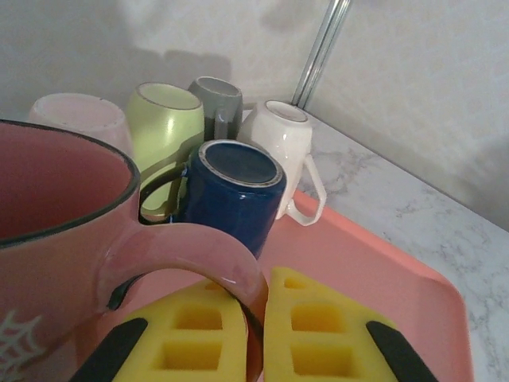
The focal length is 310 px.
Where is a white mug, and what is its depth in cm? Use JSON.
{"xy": [278, 127], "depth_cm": 28.8}
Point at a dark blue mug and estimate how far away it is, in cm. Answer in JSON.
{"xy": [235, 183], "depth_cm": 22.4}
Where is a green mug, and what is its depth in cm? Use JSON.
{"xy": [163, 113], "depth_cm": 24.8}
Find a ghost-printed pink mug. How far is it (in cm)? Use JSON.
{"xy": [75, 242], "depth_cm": 6.2}
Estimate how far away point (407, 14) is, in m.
0.619
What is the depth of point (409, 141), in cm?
67.5
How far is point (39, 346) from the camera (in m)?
0.068
